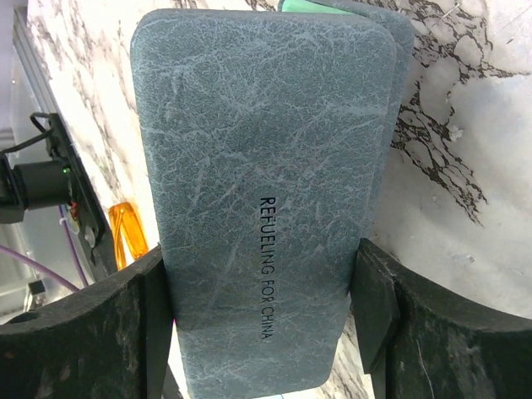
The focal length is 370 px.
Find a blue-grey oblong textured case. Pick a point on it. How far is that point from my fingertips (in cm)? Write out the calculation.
Where the fingertips would meet: at (267, 245), depth ≈ 14.9 cm
Blue-grey oblong textured case: at (262, 84), depth ≈ 8.6 cm
Ahead = object depth − fingertip depth = 8.6 − 14.9 = -6.3 cm
Right of the fingertips ≈ 0.2 cm
Down from the fingertips ≈ -4.6 cm
Total distance = √(ahead² + right² + down²) = √((-6.3)² + 0.2² + (-4.6)²) = 7.8 cm
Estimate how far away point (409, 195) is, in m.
0.169
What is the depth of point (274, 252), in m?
0.116
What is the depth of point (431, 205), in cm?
16.2
